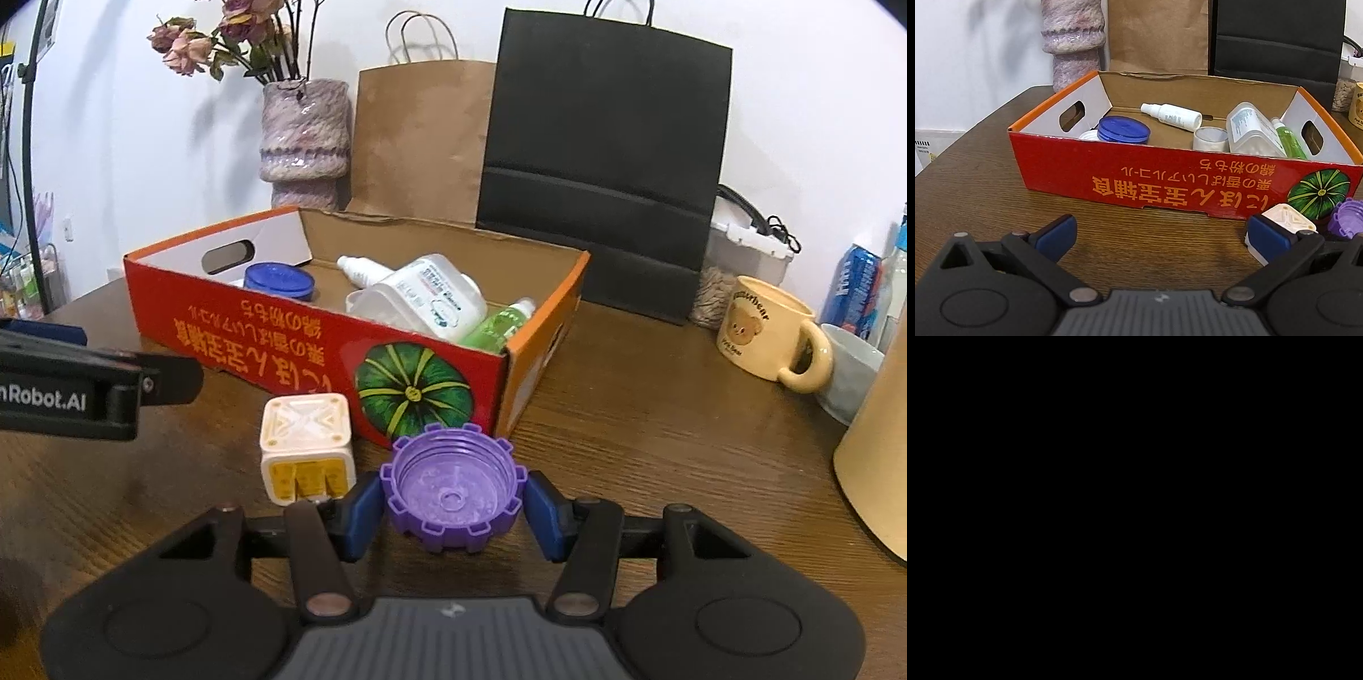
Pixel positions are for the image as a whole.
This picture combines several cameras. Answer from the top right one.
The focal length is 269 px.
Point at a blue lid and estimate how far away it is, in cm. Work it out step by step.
Location: (1123, 129)
Opposite edges: (1096, 127), (1150, 132)
Apparent span = sqrt((1150 - 1096)^2 + (132 - 127)^2) = 54 px
Actual span: about 6.8 cm
Depth = focal length * actual span / apparent span = 269 * 6.8 / 54 = 33.9 cm
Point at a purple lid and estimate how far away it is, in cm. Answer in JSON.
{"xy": [1355, 223], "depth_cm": 18.2}
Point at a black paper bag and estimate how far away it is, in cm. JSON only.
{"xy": [1278, 25], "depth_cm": 41.0}
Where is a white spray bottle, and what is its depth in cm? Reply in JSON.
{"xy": [1172, 115], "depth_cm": 37.6}
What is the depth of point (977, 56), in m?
0.60
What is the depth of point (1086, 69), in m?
0.51
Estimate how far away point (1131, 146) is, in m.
0.20
